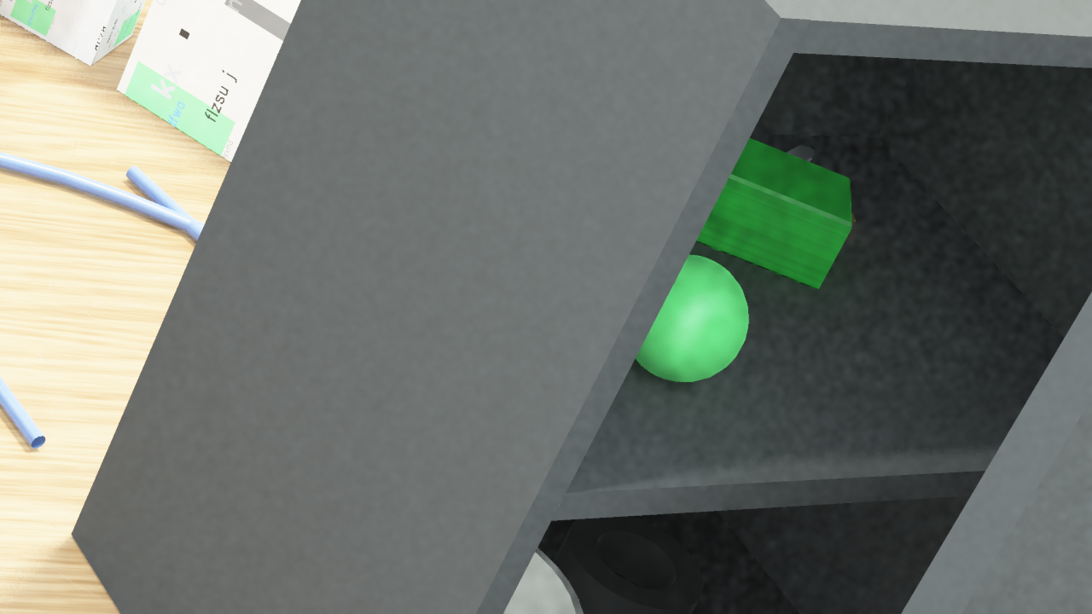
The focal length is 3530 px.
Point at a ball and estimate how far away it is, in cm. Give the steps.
Position in the image: (697, 324)
Endpoints: (673, 380), (729, 273)
Apparent span = √((729 − 673)² + (380 − 273)²) = 121 px
Actual span ≈ 3.7 cm
Distance from the camera = focal length × actual span ÷ apparent span = 3530 × 3.7 ÷ 121 = 107.9 cm
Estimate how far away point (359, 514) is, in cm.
109.1
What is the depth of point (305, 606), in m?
1.11
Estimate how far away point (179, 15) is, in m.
1.46
